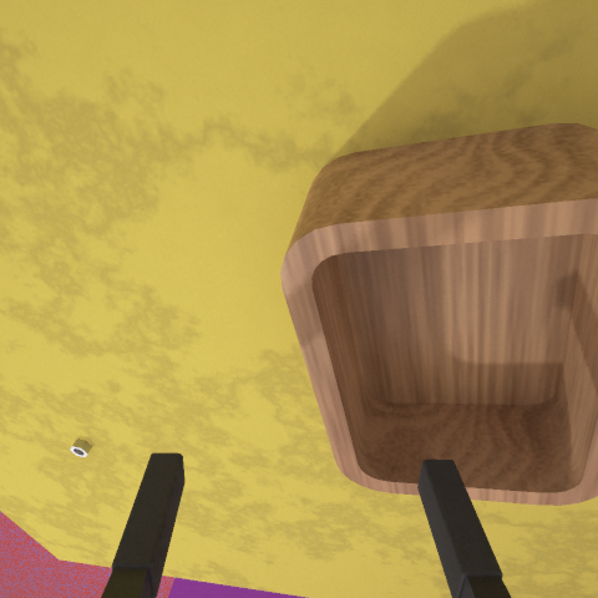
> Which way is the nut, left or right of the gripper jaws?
left
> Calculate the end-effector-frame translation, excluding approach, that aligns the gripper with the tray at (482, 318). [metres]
0.058 m to the right, 0.033 m up
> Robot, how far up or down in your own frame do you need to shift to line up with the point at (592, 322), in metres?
0.046 m up
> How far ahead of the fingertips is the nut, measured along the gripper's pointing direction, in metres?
0.102 m
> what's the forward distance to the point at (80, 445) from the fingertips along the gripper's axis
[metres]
0.104 m
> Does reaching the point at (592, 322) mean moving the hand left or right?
right
